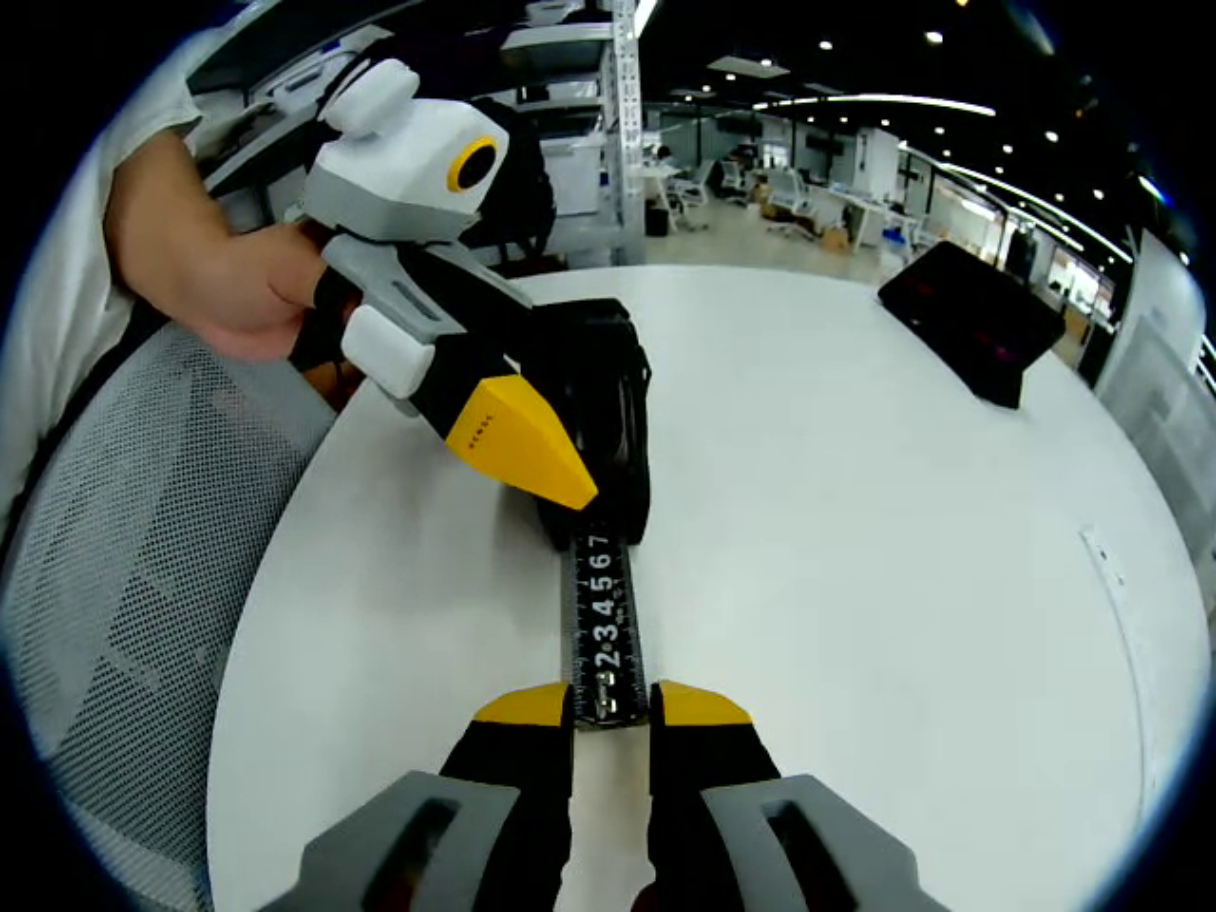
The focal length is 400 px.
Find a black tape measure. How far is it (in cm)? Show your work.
Location: (605, 645)
Edges: (568, 630), (634, 622)
Size in the image = √((634 - 568)² + (630 - 622)²) = 66 px
Physical size ≈ 2.1 cm
Distance from the camera = focal length × physical size / size in the image = 400 × 2.1 / 66 = 12.7 cm
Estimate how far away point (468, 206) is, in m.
0.14
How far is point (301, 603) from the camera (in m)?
0.15
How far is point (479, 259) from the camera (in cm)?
82.8
